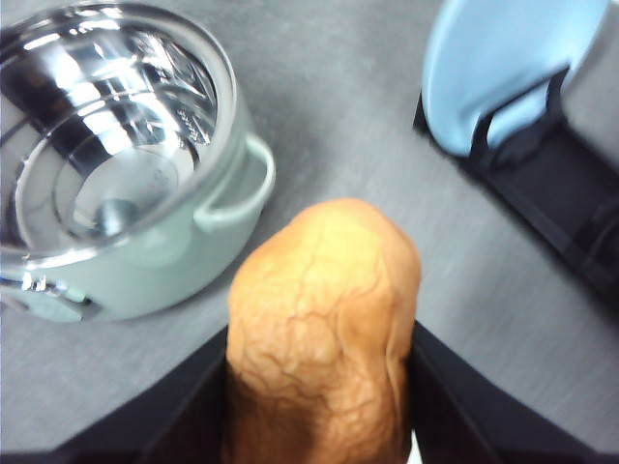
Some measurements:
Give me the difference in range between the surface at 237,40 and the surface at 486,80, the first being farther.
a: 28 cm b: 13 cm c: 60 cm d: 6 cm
b

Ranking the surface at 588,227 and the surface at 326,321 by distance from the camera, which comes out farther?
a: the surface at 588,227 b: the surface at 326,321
a

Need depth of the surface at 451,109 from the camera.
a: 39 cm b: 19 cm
a

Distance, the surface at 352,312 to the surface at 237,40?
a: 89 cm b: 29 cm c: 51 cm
c

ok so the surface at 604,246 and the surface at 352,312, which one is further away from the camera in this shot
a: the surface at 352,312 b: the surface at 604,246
b

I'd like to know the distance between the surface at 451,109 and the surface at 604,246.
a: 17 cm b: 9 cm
a

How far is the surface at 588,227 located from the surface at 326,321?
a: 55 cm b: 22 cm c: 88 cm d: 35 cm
d

